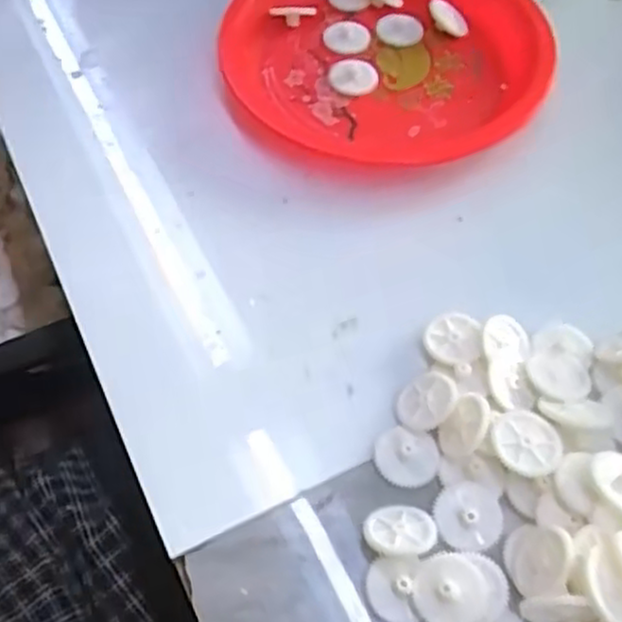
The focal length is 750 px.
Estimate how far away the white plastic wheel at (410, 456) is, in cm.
25.5
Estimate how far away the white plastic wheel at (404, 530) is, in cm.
23.8
